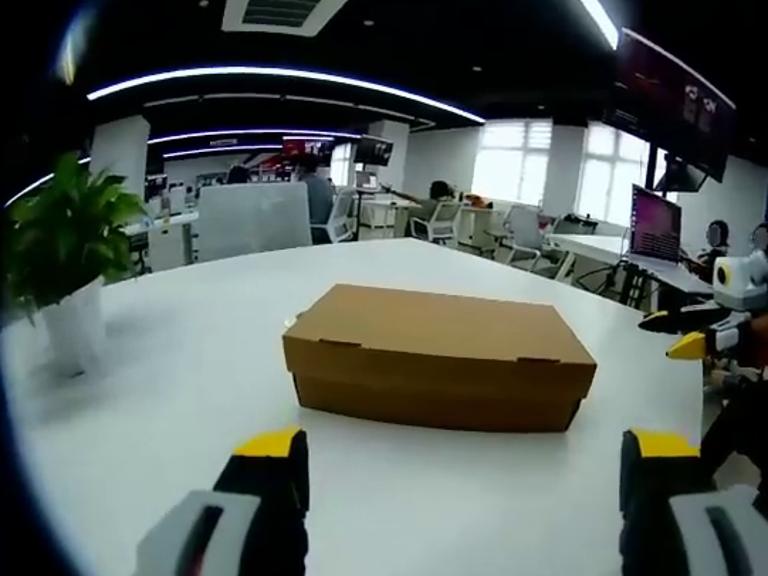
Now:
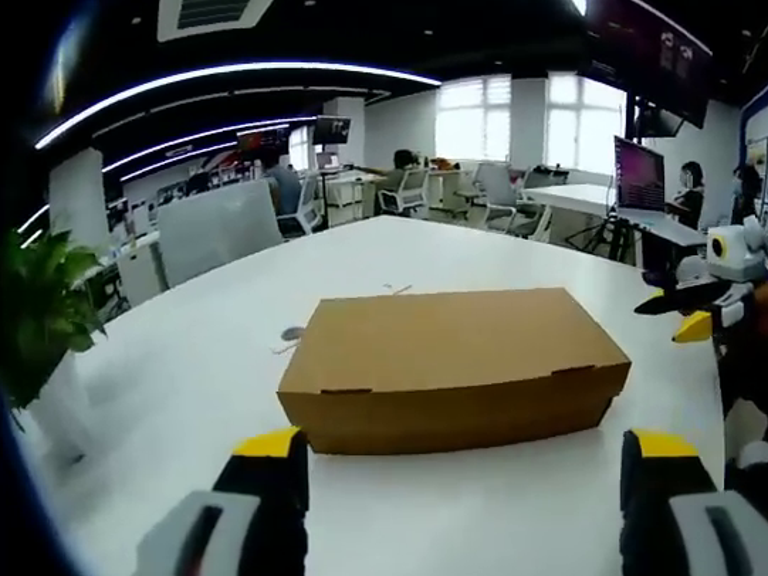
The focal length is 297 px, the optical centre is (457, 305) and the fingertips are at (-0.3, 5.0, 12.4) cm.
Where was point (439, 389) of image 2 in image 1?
[422, 354]
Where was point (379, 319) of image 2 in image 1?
[383, 302]
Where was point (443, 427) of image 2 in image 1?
[420, 398]
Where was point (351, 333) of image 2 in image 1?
[356, 307]
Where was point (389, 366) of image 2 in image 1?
[382, 333]
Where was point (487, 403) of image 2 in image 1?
[462, 381]
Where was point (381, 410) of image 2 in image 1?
[368, 368]
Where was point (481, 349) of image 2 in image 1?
[463, 334]
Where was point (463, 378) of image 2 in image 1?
[442, 350]
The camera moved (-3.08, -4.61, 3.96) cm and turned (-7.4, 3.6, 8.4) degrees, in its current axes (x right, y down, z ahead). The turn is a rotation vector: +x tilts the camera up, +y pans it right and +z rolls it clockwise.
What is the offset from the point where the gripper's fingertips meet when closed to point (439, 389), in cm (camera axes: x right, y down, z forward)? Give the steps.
In image 1: (422, 354)
Lens distortion: small
Corrected for the turn = (422, 354) rotated by (7.4, -3.6, -8.4) degrees = (408, 321)
Disparity in y = 321 - 389 = -68 px
Pixels from centre = 321 - 305 = 16 px
Depth = (focal length * move down - pixels from centre * move ahead) / disparity = (297 * (-4.61) - 16 * 3.96) / (-68) = (-1369.17 - 63.36) / (-68) = -1432.53 / (-68) = 21.1 cm
Right of the camera ~ -1.4 cm
Down from the camera ~ 6.1 cm
Offset = (right, down, depth) - fingertips = (-1.4, 6.1, 21.1) - (-0.3, 5.0, 12.4) = (-1.1, 1.1, 8.7) cm
Is that point where the fingertips would close? no
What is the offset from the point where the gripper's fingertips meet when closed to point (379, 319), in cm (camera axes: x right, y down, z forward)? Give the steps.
In image 1: (383, 302)
Lens distortion: small
Corrected for the turn = (383, 302) rotated by (7.4, -3.6, -8.4) degrees = (360, 276)
Disparity in y = 276 - 319 = -43 px
Pixels from centre = 276 - 305 = -29 px
Depth = (focal length * move down - pixels from centre * move ahead) / disparity = (297 * (-4.61) - (-29) * 3.96) / (-43) = (-1369.17 - (-114.84)) / (-43) = -1254.33 / (-43) = 29.2 cm
Right of the camera ~ -7.9 cm
Down from the camera ~ 1.5 cm
Offset = (right, down, depth) - fingertips = (-7.9, 1.5, 29.2) - (-0.3, 5.0, 12.4) = (-7.6, -3.5, 16.8) cm
Is that point where the fingertips would close? no
